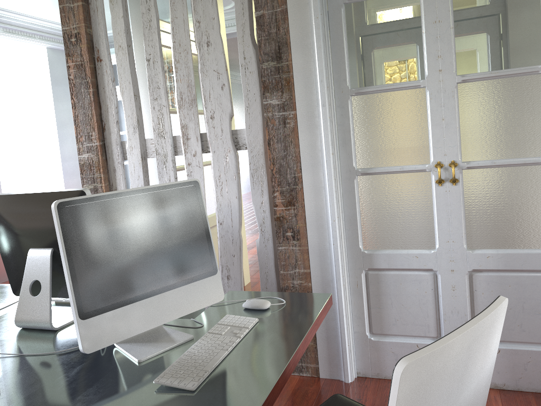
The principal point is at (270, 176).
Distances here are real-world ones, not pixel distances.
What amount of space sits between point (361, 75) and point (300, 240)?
919 mm

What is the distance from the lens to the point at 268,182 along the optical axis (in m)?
2.60

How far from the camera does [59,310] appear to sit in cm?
182

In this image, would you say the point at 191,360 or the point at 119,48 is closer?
the point at 191,360

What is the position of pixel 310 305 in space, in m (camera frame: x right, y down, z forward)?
(0.14, 0.45, 1.64)

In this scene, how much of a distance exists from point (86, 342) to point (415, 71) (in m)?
1.85

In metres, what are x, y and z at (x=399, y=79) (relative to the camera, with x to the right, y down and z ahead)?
(0.64, -0.48, 2.31)

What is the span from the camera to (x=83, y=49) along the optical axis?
9.38 ft

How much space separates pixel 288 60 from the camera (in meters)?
2.43

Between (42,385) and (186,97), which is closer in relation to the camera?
(42,385)

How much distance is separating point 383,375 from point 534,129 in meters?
1.45

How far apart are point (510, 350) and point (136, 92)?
245cm

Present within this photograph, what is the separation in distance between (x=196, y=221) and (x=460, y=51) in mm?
1512

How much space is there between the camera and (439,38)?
2217 millimetres

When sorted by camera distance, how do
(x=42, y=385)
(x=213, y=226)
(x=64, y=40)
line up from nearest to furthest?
(x=42, y=385) → (x=64, y=40) → (x=213, y=226)

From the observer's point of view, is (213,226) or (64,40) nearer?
(64,40)

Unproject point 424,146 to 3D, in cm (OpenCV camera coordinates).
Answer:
(76, -15, 231)

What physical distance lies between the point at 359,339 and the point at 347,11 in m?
1.72

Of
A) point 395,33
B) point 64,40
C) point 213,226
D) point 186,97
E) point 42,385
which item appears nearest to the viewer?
point 42,385

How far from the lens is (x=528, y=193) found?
218cm

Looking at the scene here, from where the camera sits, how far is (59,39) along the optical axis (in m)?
6.25

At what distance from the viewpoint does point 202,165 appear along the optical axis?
2717 mm

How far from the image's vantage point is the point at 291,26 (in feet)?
7.89
